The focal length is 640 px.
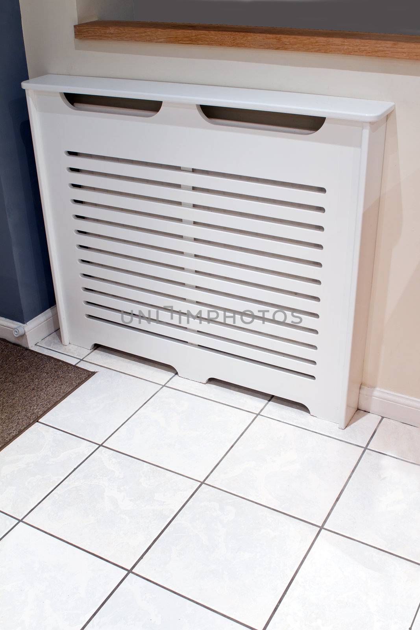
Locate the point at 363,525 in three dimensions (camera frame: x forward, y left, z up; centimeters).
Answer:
(149, -36, -49)

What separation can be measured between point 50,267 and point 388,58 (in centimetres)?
130

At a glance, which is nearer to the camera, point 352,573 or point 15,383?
point 352,573

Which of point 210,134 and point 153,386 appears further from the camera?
point 153,386

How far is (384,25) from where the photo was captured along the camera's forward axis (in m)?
1.72

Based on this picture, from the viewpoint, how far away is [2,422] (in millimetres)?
1843

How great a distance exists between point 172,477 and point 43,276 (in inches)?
36.6

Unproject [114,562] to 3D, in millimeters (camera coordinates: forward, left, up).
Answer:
(1404, 211, -545)

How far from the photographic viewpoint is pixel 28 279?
2152 mm

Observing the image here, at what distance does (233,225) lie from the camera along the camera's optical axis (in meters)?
1.70

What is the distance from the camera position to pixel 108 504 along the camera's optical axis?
156 centimetres

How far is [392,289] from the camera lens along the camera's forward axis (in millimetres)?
1688

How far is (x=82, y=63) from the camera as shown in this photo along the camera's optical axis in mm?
1850

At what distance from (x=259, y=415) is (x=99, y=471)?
0.48m

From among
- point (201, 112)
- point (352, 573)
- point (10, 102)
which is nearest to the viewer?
point (352, 573)

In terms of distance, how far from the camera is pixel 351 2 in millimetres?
1733

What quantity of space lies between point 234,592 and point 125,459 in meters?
0.49

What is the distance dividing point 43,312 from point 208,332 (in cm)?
68

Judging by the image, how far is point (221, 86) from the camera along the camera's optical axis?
1.67 metres

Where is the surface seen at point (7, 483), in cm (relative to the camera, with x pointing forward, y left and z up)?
(163, 52, -43)

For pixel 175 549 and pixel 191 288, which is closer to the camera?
pixel 175 549

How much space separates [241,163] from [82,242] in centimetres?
63

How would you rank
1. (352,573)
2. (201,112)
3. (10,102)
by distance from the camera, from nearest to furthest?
(352,573) < (201,112) < (10,102)
